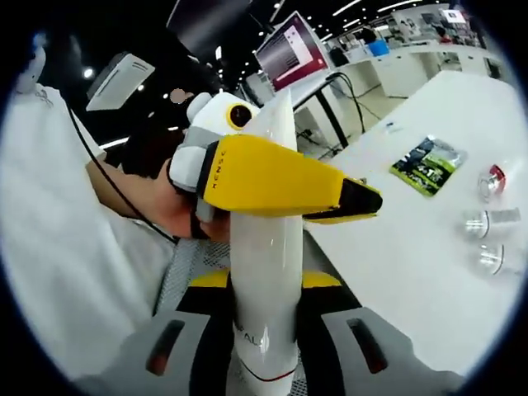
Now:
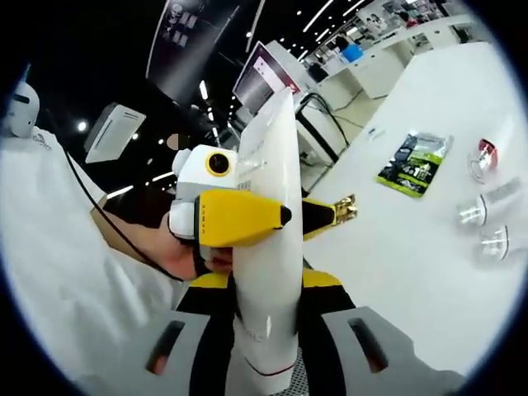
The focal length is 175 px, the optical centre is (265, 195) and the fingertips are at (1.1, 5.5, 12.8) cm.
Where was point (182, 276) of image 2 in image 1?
[176, 236]
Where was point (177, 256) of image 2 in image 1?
[172, 213]
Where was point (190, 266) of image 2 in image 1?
[185, 226]
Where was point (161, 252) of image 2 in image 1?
[154, 206]
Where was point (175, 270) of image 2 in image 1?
[168, 227]
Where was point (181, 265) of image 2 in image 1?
[175, 222]
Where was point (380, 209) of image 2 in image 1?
[390, 198]
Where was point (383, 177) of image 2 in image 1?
[397, 169]
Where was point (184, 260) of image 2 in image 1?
[179, 218]
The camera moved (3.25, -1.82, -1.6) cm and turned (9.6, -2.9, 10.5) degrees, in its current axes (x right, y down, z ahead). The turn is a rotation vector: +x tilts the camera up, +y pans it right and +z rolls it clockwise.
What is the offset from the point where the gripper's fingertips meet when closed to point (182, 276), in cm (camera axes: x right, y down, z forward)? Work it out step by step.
In image 1: (176, 236)
Lens distortion: too large to triangulate
Depth ≈ 19.3 cm
Right of the camera ≈ -10.8 cm
Down from the camera ≈ 10.7 cm
From the fingertips = (right, down, depth) - fingertips = (-10.8, 10.7, 19.3) - (1.1, 5.5, 12.8) = (-11.9, 5.2, 6.5) cm
Between the fingers? no
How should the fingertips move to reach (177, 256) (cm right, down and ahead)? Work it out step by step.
In image 1: (172, 213)
Lens distortion: too large to triangulate
Depth ≈ 18.9 cm
Right of the camera ≈ -10.9 cm
Down from the camera ≈ 7.7 cm
From the fingertips = (right, down, depth) - fingertips = (-10.9, 7.7, 18.9) - (1.1, 5.5, 12.8) = (-12.0, 2.2, 6.1) cm
Between the fingers? no
